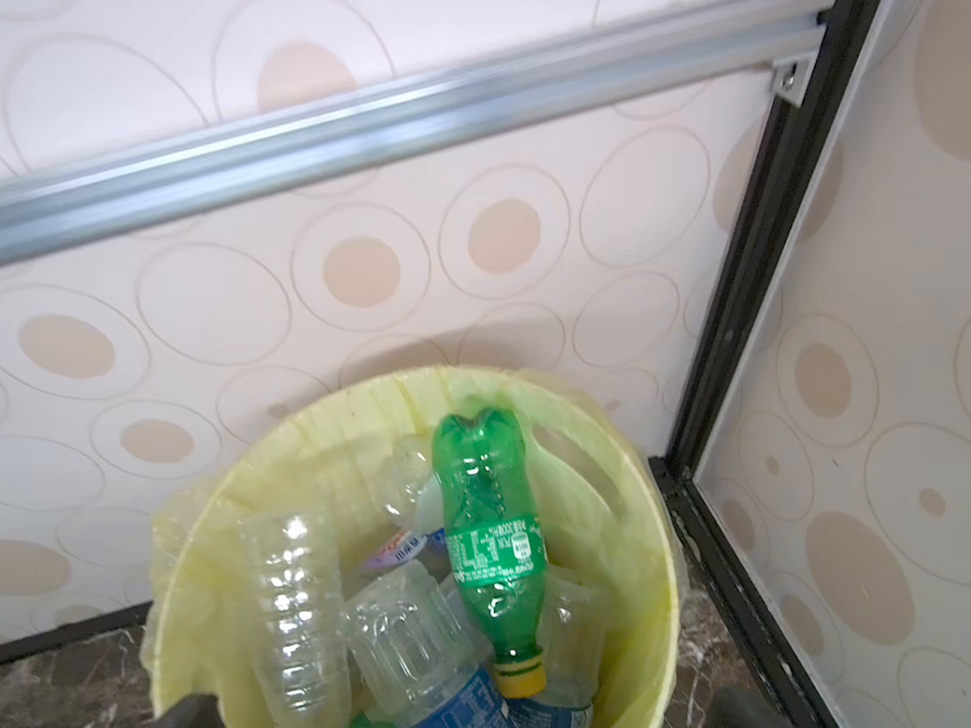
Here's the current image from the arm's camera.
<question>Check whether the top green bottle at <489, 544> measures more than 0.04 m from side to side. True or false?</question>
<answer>True.</answer>
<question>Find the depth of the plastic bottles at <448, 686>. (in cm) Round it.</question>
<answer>From where the picture was taken, the plastic bottles at <448, 686> is about 28 cm away.</answer>
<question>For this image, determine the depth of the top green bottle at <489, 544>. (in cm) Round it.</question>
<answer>The top green bottle at <489, 544> appears at a camera distance of 29 cm.</answer>
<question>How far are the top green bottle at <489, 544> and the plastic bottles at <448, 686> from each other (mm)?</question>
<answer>In the real scene, the top green bottle at <489, 544> and the plastic bottles at <448, 686> are separated by 78 mm, point to point.</answer>
